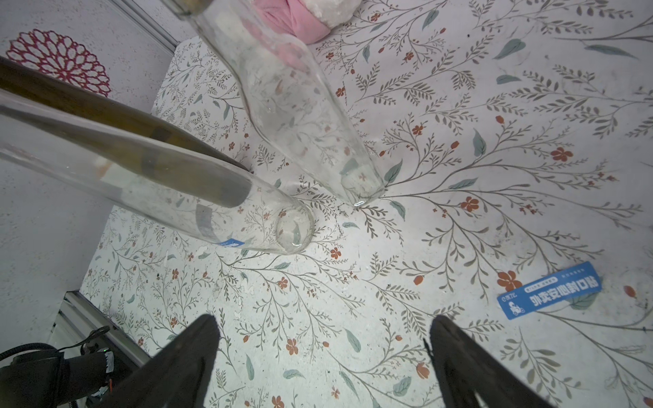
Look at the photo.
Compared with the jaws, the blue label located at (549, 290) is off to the right.
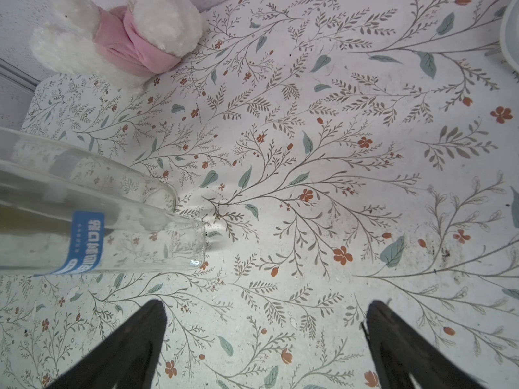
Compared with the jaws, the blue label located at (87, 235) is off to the left.
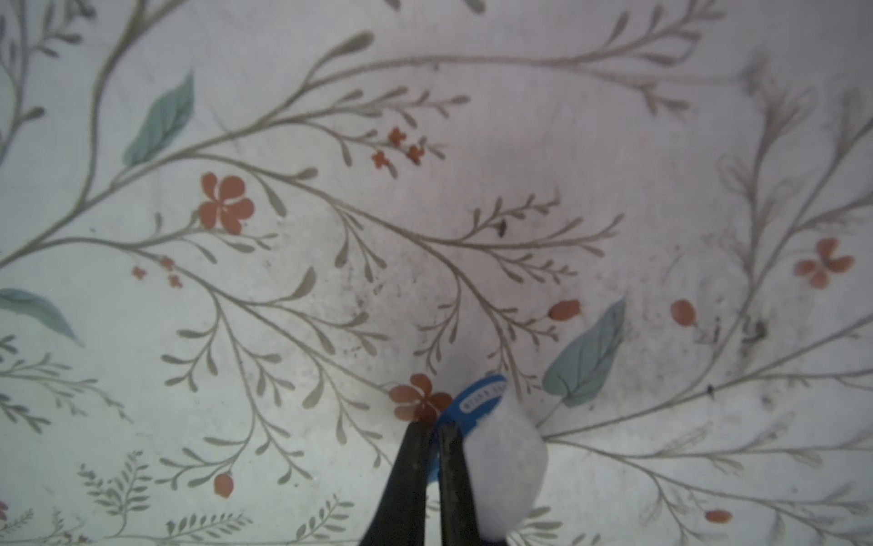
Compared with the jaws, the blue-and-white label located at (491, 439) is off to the right.
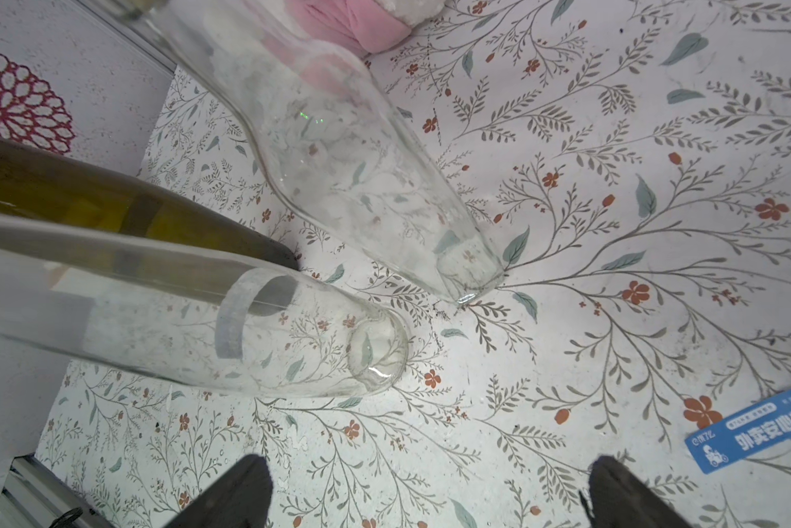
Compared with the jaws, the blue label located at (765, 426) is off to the right.
